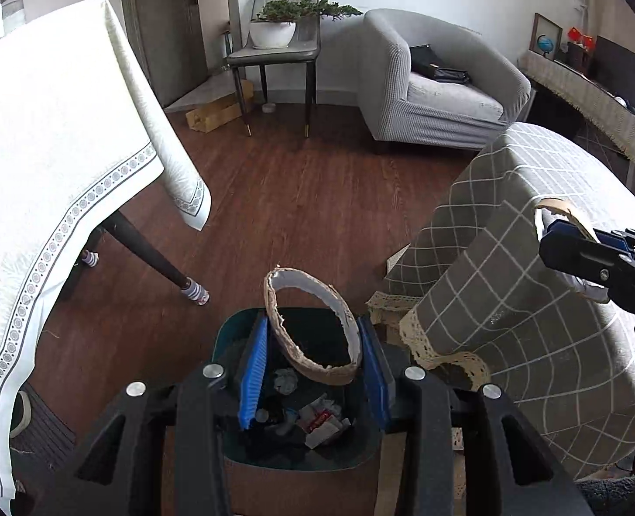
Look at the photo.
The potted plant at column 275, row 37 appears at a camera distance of 90.6cm.
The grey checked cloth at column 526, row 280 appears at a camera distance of 16.1cm.
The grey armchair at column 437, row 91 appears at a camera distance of 80.0cm.
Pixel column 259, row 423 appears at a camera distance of 46.9cm.
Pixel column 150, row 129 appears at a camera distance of 28.5cm.
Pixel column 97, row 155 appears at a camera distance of 21.7cm.
